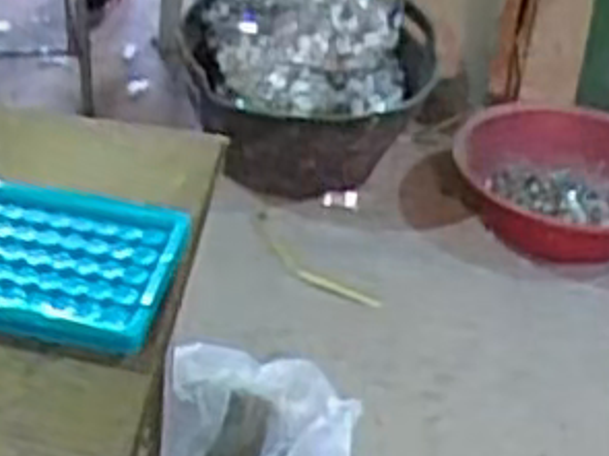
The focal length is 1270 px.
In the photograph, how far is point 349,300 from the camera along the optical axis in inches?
68.64

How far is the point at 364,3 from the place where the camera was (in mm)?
1841

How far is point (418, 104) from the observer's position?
1.973 m

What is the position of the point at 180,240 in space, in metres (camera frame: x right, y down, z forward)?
(-0.057, 0.006, 0.578)

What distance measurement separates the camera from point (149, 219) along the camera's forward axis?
23.17 inches

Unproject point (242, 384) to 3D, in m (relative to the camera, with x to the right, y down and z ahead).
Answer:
(-0.054, 0.137, 1.109)

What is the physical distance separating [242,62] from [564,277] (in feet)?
1.853

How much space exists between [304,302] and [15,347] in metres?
1.202

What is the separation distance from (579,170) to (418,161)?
0.258 m

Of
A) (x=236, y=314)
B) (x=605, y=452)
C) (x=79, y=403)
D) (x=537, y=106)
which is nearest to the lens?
(x=79, y=403)

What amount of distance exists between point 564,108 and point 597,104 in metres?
0.053

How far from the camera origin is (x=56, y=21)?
2.286 meters

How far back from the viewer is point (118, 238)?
577mm

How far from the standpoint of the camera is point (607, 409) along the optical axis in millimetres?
1649

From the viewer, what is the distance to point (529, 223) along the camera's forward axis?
1.896m

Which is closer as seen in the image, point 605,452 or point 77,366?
point 77,366

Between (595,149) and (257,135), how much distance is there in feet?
1.903

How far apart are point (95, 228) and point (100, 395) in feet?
0.323

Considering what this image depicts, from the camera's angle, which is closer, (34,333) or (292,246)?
(34,333)

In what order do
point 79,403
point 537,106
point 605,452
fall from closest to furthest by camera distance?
1. point 79,403
2. point 605,452
3. point 537,106

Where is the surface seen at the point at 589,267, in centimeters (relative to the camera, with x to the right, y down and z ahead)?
(41.9, 5.7, 187.2)

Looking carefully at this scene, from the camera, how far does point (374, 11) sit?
73.29 inches

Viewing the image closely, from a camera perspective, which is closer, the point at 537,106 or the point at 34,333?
the point at 34,333
